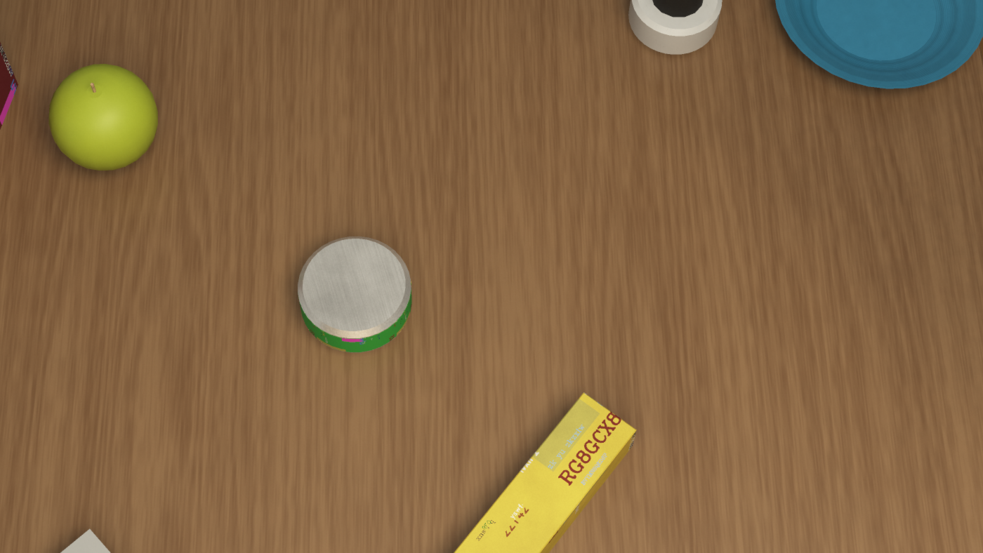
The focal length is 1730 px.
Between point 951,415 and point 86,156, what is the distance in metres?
0.684

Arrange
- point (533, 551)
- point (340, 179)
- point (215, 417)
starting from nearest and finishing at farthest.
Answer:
point (533, 551)
point (215, 417)
point (340, 179)

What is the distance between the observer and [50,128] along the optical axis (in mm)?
1332

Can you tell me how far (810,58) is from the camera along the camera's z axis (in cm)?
140.4

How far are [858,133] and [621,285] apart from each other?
24.0cm

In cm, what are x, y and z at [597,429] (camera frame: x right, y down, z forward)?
(7.6, 11.1, 124.4)

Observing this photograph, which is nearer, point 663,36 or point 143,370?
point 143,370

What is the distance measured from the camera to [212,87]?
1.405 meters

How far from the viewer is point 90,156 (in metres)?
1.321

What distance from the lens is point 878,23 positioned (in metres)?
1.442

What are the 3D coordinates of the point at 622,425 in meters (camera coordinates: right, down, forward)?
(0.094, 0.108, 1.246)

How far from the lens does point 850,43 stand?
4.700ft

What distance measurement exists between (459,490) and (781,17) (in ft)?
1.575

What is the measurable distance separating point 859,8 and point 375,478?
572 millimetres

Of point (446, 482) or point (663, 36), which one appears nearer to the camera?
point (446, 482)

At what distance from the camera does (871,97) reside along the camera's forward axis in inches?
55.69

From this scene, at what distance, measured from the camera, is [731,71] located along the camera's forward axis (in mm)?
1423

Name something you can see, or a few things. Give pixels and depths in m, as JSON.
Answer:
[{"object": "can", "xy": [354, 294], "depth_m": 1.289}]
